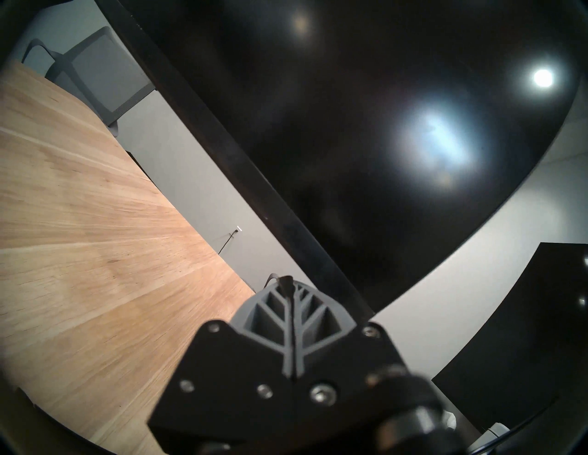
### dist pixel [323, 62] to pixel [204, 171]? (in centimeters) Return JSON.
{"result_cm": 251.3}

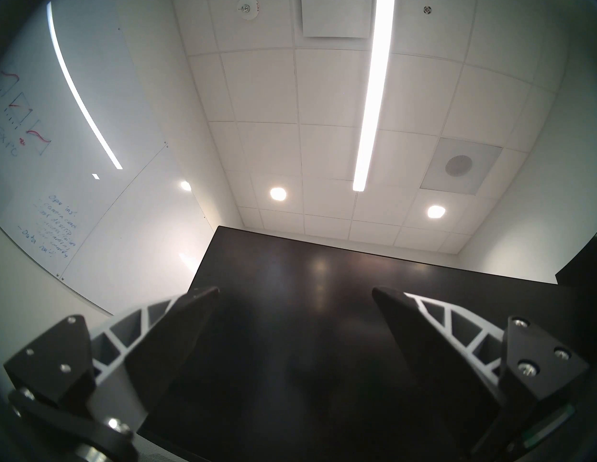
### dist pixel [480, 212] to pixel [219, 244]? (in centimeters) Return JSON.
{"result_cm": 286.6}

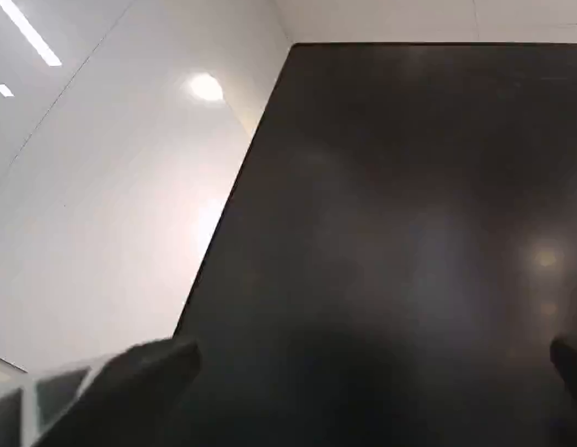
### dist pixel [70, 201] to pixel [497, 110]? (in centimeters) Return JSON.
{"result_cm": 152.4}

